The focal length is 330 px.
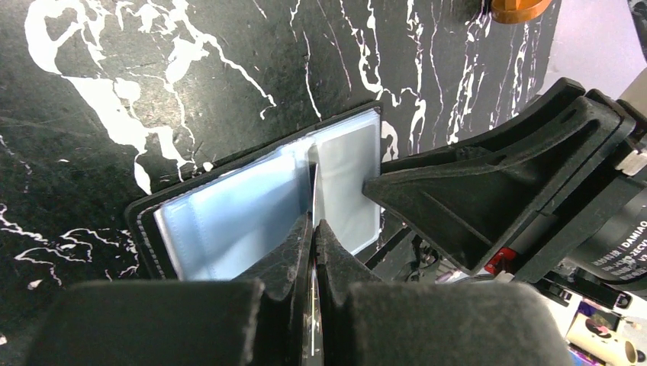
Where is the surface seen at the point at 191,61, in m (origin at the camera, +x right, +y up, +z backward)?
(-0.048, 0.048, -0.125)

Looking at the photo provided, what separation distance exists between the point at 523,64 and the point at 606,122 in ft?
1.047

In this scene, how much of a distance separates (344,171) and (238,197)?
0.234ft

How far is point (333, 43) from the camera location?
0.564 ft

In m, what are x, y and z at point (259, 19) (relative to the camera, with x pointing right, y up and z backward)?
(-0.025, 0.071, -0.139)

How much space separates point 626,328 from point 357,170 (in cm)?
293.8

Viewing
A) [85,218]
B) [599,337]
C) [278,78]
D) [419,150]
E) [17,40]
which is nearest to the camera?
[17,40]

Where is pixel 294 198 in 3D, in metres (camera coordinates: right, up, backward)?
(-0.012, -0.007, -0.182)

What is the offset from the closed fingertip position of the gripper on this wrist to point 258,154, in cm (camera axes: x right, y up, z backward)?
(-2.6, 3.3, -1.1)

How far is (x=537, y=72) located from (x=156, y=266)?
50.7 centimetres

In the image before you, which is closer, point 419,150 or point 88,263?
point 88,263

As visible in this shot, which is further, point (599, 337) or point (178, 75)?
point (599, 337)

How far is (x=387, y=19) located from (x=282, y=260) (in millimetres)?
165

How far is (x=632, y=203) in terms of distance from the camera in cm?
14.3

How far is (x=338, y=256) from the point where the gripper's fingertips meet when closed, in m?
0.052

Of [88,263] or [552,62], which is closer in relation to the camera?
[88,263]

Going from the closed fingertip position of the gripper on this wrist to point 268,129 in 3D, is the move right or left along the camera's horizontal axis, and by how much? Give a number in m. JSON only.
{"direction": "left", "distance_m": 0.022}

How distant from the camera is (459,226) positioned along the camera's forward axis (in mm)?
184

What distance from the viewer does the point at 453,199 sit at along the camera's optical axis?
18.1cm

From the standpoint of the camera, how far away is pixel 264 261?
0.095 metres

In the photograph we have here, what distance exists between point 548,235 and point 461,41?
0.586ft

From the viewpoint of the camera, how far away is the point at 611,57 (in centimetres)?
43.7

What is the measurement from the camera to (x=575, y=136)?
0.136 metres

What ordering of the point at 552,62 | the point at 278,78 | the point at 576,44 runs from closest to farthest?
the point at 278,78 < the point at 576,44 < the point at 552,62

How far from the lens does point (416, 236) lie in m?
0.327

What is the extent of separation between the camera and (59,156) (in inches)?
4.15

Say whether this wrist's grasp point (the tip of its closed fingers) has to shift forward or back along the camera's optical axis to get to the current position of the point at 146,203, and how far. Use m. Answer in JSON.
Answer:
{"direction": "back", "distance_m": 0.020}
